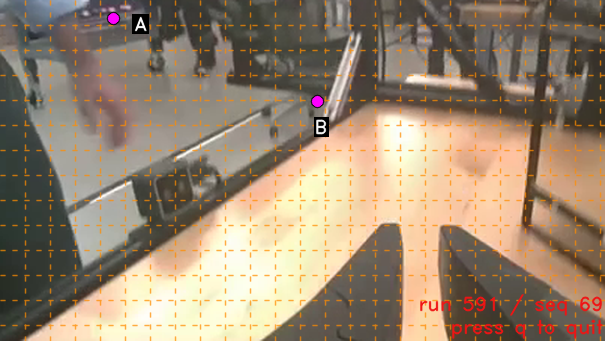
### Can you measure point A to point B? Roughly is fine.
3543 mm

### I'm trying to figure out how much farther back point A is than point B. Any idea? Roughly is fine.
3077 mm

